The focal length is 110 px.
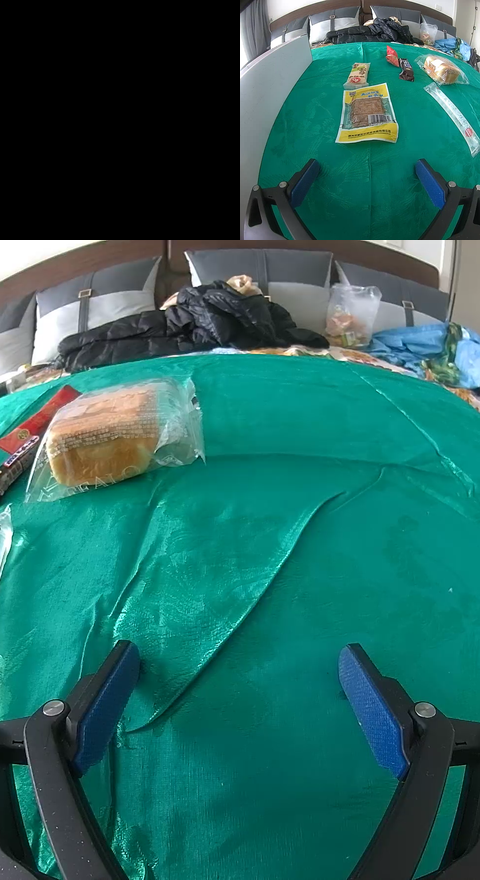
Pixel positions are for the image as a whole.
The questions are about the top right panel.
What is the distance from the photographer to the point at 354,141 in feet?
0.388

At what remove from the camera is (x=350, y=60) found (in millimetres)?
282

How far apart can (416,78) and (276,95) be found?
279 millimetres

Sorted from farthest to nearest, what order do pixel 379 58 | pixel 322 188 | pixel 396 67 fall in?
pixel 379 58
pixel 396 67
pixel 322 188

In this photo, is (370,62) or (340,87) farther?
(370,62)

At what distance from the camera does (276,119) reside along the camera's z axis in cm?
15.6

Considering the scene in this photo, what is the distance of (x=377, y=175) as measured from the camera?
0.333 ft

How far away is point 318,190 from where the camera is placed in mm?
92

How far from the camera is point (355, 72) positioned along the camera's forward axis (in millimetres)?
195

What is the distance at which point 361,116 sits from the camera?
13.9 centimetres

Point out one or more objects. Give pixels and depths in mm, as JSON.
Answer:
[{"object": "bagged bread", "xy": [442, 70], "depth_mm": 176}, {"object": "green cloth", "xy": [328, 184], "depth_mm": 96}, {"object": "red wedge packet", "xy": [391, 55], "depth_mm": 240}, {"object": "beige bar", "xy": [358, 75], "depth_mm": 189}, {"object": "flat yellow packet", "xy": [368, 113], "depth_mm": 140}, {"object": "dark chocolate bar", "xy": [406, 69], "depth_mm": 203}]

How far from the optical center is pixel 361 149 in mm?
120

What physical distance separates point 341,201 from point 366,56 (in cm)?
33.7

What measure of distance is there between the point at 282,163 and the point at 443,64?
0.338m

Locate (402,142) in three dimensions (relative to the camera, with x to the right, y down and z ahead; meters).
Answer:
(0.048, 0.026, 0.121)

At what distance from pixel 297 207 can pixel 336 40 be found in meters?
0.964

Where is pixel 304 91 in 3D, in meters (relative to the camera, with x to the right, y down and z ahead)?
(-0.109, -0.057, 0.198)

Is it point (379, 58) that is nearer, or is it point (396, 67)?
point (396, 67)
